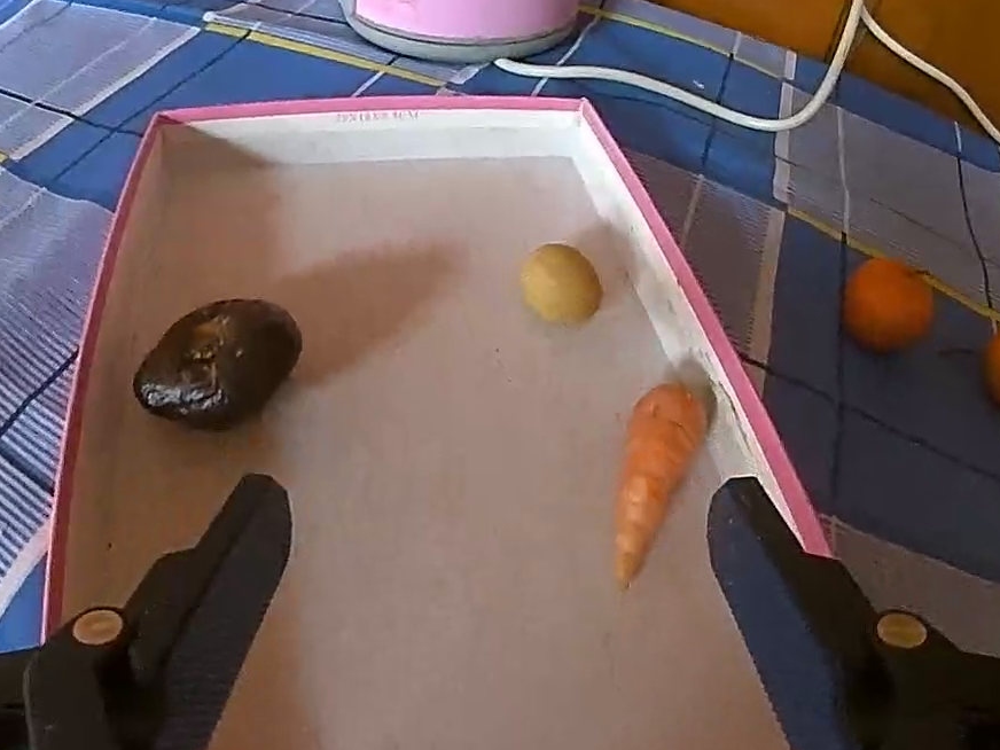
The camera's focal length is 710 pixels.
the small tan round fruit at column 562, row 289 width: 3 centimeters.
the small tan round fruit at column 562, row 289 z-depth: 24 centimeters.
